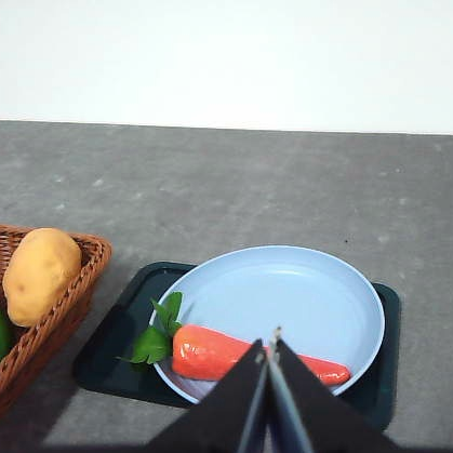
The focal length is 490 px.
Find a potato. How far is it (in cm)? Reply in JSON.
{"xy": [47, 258], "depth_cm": 42.3}
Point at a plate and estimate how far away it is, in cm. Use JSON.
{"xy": [245, 292], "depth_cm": 46.5}
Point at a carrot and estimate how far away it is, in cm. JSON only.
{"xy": [205, 354], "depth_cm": 37.0}
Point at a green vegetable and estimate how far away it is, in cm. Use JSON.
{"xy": [152, 348], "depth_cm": 38.5}
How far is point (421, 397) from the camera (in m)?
0.375
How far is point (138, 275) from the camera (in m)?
0.506
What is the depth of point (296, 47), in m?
0.708
